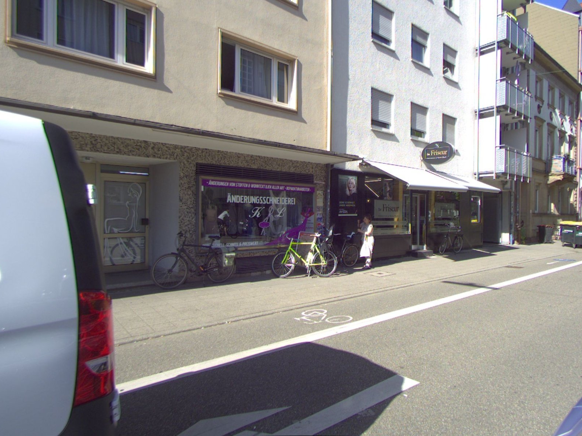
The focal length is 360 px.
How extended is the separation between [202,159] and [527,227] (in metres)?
18.3

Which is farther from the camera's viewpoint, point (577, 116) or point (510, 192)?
point (577, 116)

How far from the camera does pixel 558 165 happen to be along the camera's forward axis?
2144cm

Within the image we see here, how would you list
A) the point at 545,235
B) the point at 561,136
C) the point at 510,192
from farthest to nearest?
1. the point at 561,136
2. the point at 545,235
3. the point at 510,192

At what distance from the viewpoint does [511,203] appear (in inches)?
733

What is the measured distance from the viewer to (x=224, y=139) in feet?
24.1

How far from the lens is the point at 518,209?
62.2 ft

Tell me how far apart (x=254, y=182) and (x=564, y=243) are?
19.2 m

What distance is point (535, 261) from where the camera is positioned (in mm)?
12509

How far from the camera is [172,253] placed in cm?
727

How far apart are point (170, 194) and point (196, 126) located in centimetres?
154

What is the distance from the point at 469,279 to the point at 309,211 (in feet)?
14.5

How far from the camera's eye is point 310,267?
8786mm

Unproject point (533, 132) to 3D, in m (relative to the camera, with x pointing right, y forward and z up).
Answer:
(14.10, 20.36, 4.83)

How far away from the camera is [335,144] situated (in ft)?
34.6

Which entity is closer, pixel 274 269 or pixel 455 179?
pixel 274 269

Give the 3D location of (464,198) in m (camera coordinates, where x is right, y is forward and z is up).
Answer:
(7.56, 15.43, 0.82)

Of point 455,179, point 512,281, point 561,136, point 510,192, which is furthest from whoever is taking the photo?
point 561,136

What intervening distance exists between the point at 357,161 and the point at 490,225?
1235cm

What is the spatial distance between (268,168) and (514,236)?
1569 cm

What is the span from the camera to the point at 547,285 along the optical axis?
791 centimetres

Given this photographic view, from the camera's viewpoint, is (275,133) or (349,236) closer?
(275,133)

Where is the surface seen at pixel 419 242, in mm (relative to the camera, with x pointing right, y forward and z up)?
(5060, 13979, -930)
